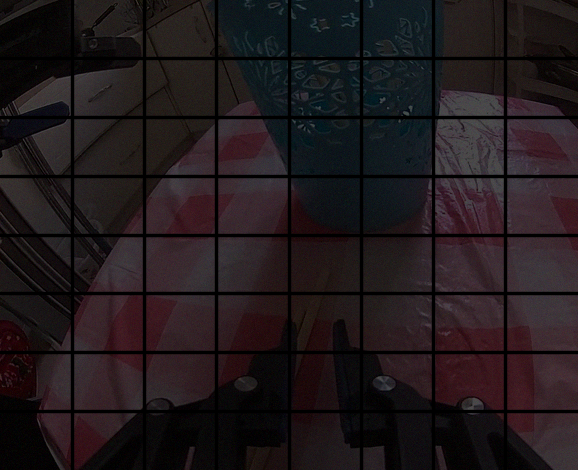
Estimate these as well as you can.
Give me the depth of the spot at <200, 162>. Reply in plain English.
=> About 32.1 cm.
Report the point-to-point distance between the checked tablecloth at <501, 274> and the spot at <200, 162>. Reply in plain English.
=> It's about 31.6 cm.
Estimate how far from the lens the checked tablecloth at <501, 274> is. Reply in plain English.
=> It's about 13.1 cm away.
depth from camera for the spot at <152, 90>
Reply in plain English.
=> It's 114.5 cm away.
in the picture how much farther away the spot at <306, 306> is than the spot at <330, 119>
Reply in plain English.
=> The spot at <306, 306> sits 3.4 cm further back.
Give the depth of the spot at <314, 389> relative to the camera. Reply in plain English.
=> The depth is 12.3 cm.
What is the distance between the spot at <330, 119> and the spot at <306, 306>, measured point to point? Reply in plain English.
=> Roughly 10.1 cm.
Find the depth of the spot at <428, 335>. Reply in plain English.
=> About 12.5 cm from the camera.
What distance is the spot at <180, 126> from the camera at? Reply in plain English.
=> It's about 140.1 cm away.
